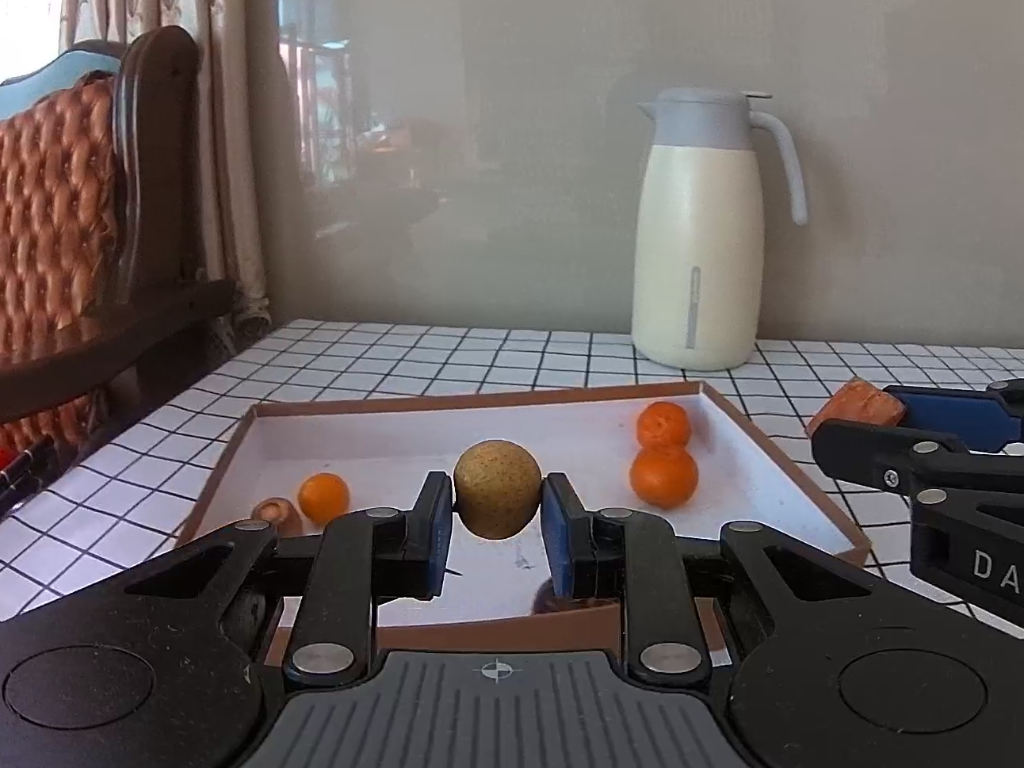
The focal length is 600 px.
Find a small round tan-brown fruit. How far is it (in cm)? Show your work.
Position in the image: (495, 475)
Endpoints: (497, 440), (497, 539)
Span in pixels = 539 − 440 = 99 px
Real span ≈ 2.5 cm
Distance = focal length × real span ÷ span in pixels = 600 × 2.5 ÷ 99 = 15.2 cm
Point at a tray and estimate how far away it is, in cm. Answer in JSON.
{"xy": [380, 446], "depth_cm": 40.6}
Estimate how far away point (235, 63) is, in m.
0.648
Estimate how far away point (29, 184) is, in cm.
58.3
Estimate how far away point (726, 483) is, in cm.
36.6
